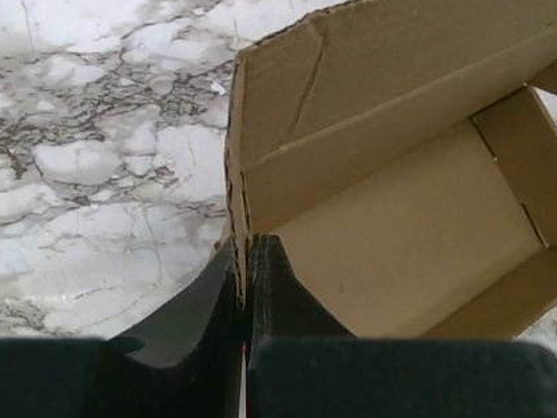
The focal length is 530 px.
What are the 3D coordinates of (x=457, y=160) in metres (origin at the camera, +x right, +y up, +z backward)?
(0.106, 0.029, -0.309)

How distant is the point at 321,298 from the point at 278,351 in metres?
0.244

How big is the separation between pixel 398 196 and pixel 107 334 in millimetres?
168

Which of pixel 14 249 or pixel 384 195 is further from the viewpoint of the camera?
pixel 384 195

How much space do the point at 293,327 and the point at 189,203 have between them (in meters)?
0.194

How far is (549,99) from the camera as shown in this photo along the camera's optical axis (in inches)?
13.85

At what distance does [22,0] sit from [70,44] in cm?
3.4

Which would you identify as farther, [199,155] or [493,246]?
[493,246]

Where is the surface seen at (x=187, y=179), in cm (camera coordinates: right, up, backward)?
(-4.7, 1.5, -27.1)

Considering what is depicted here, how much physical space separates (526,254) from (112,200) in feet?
0.777

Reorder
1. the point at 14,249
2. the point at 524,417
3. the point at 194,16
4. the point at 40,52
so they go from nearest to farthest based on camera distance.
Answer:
the point at 524,417 < the point at 14,249 < the point at 40,52 < the point at 194,16

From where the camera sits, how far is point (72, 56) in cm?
26.6

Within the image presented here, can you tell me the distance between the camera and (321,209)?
0.920 ft

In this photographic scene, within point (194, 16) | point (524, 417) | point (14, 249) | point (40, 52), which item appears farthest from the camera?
point (194, 16)

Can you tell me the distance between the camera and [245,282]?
0.347 ft

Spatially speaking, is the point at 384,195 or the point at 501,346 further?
the point at 384,195

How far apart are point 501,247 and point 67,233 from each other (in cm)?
23.8

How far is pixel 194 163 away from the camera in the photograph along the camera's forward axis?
273 millimetres

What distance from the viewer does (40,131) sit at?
0.835 ft

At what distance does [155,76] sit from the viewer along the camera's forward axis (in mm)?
277

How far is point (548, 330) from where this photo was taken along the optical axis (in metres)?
0.315

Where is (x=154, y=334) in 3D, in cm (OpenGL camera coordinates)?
(-1.9, -1.9, -7.9)

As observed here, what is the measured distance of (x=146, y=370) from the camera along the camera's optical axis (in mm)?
42
